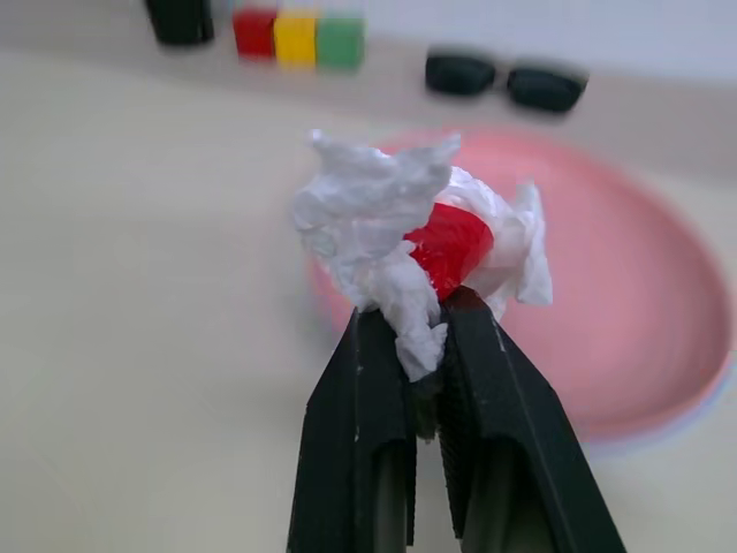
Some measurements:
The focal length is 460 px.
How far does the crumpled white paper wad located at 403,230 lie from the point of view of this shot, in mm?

About 82 millimetres from the camera.

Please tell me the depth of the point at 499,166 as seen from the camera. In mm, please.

About 292 millimetres.

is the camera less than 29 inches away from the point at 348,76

yes

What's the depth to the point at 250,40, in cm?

It's about 44.9 centimetres away.

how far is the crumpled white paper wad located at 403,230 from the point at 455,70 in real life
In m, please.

It's about 0.386 metres.

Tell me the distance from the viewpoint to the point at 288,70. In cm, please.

45.1 centimetres.

